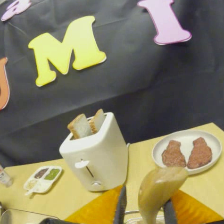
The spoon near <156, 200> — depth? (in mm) ~97 millimetres.
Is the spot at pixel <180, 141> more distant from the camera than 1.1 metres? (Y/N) N.
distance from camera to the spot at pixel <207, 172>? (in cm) ~28.2 centimetres.
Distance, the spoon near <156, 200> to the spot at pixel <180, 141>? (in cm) ~39.6 centimetres.
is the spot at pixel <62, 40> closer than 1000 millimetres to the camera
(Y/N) Y.
